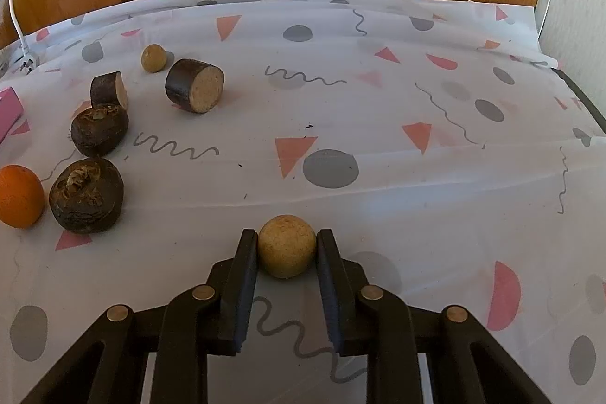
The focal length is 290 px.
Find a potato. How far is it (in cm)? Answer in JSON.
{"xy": [286, 243], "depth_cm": 10.5}
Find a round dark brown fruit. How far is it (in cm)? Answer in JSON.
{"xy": [85, 197], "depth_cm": 11.4}
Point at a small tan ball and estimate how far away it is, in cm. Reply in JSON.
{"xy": [154, 55], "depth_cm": 22.7}
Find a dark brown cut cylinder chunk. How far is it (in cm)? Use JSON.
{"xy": [193, 86], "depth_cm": 17.1}
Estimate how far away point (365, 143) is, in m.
0.17
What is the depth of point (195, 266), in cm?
11.5
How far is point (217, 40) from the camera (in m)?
0.26
